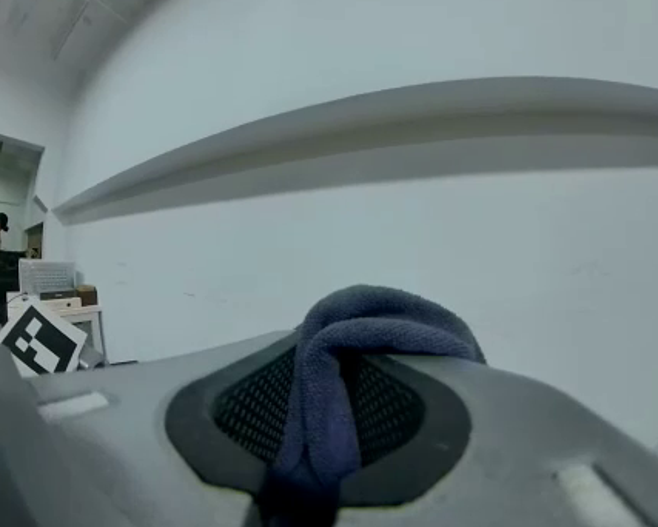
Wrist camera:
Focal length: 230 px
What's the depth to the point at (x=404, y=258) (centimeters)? ~53.4 centimeters.
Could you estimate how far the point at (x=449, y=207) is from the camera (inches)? ~19.2 inches.
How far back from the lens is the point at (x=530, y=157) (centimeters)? ~40.5 centimeters.
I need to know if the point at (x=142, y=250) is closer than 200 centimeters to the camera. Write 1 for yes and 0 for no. 1
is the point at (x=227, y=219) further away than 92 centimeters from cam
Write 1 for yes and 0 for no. 0
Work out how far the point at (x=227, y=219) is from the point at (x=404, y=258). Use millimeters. ~551 millimeters.
